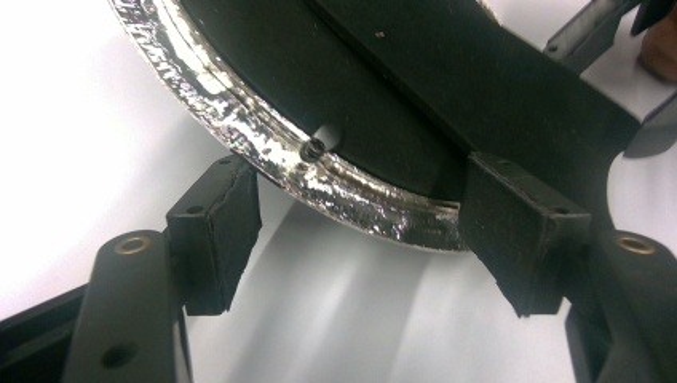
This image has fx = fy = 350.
Q1. farther from camera: the spot at 591,257 or the spot at 21,280? Tell me briefly.
A1. Looks like the spot at 21,280.

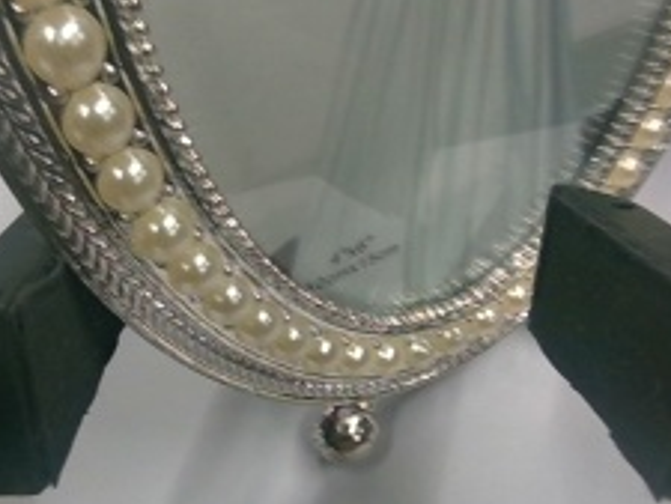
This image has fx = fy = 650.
Q2. farther from camera: the spot at 603,404 or the spot at 416,299? Tell me briefly.
A2. Looks like the spot at 416,299.

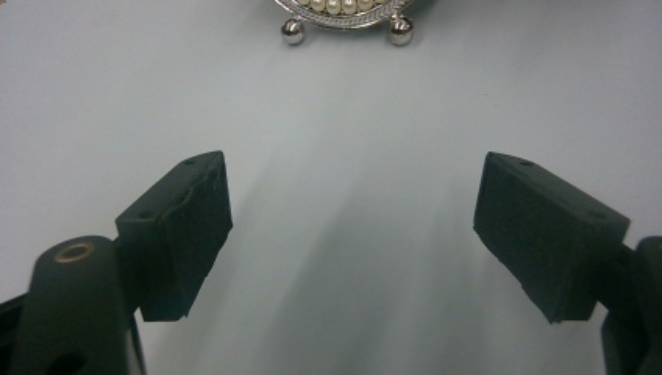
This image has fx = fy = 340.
Q3. farther from camera: the spot at 185,22 or the spot at 437,25? Tell me briefly.
A3. Looks like the spot at 185,22.

